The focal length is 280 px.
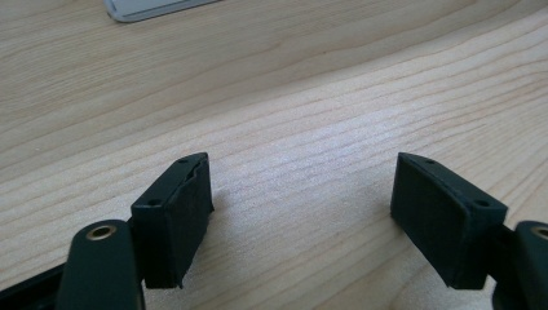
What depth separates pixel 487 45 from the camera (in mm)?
150

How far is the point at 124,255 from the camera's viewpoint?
0.054 m

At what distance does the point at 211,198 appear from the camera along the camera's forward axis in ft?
0.343

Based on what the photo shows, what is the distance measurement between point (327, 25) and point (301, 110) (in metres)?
0.064

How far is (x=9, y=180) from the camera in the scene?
112 millimetres

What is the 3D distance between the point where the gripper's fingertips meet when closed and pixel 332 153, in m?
0.018

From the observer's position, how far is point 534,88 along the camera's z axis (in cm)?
13.5

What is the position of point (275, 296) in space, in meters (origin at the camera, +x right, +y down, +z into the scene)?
(0.001, 0.046, 0.091)

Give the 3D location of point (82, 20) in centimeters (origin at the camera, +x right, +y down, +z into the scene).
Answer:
(-11.2, -7.9, 16.1)

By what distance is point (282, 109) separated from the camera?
0.129 meters

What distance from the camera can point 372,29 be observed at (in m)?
0.157

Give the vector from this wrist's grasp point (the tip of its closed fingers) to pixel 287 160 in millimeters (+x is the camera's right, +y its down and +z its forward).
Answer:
(-4, -5, 3)

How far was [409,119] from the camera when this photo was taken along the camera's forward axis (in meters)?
0.126

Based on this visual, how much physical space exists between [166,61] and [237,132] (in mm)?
59

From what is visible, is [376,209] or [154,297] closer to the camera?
[154,297]

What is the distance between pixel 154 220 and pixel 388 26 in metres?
0.159

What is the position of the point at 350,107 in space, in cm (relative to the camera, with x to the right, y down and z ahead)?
(3.5, -2.2, 13.0)

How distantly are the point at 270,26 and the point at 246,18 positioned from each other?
0.016 meters

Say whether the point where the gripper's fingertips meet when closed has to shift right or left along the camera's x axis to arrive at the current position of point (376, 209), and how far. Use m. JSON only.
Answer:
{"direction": "right", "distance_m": 0.029}

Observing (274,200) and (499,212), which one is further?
(274,200)

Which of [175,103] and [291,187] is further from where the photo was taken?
[175,103]

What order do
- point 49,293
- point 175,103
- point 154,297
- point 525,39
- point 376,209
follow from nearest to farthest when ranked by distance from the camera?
point 49,293
point 154,297
point 376,209
point 175,103
point 525,39

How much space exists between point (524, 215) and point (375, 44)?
0.336 ft

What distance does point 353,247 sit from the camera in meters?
0.099

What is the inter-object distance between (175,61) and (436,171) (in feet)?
0.422

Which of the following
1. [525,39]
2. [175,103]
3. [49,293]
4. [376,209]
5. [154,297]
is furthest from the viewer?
[525,39]

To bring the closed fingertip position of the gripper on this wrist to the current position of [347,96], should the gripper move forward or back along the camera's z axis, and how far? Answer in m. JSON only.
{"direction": "forward", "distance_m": 0.020}
